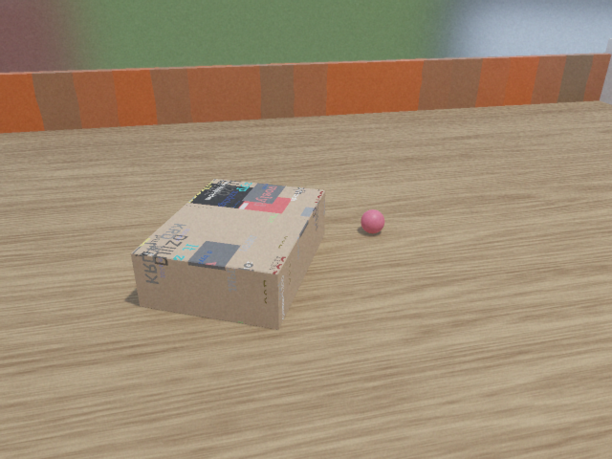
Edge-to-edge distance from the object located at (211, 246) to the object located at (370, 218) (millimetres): 43
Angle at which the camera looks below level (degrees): 27
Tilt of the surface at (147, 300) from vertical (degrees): 0
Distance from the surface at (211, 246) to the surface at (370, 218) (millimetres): 203
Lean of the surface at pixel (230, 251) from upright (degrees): 90
